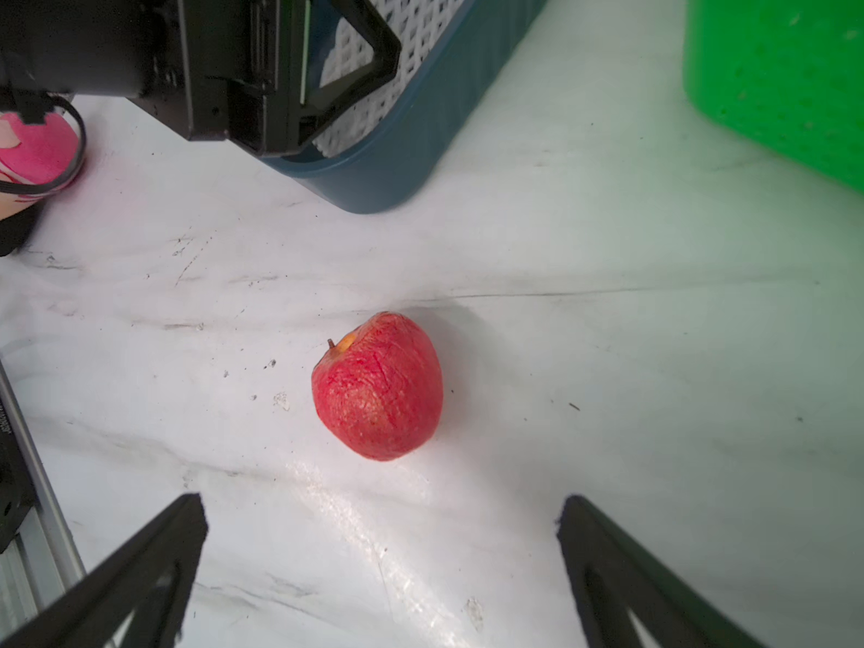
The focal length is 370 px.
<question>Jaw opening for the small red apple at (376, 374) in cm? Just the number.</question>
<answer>5.5</answer>
